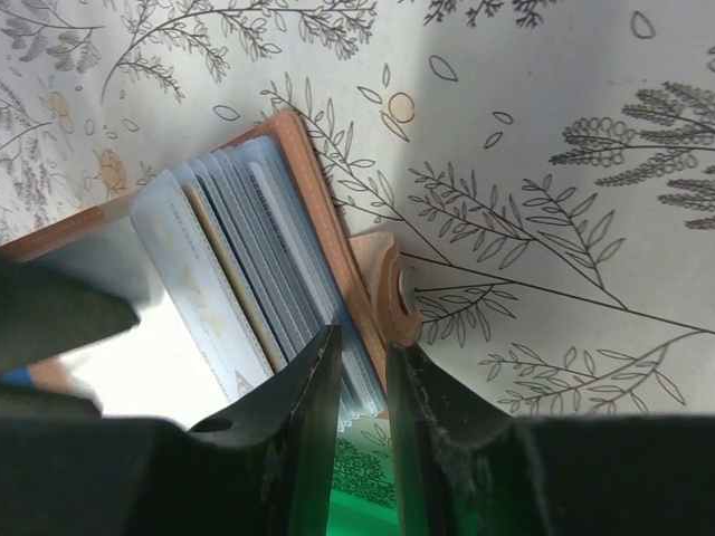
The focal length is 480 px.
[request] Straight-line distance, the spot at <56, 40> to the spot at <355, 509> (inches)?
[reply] Best guess: 8.8 in.
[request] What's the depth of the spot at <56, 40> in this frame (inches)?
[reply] It's 7.6 in away.
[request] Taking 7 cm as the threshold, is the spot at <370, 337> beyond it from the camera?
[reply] yes
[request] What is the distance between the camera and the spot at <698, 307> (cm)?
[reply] 9.9 cm.
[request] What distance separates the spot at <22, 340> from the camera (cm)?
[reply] The spot at <22, 340> sits about 17.6 cm away.
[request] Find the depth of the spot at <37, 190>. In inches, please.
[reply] The spot at <37, 190> sits about 10.2 in away.
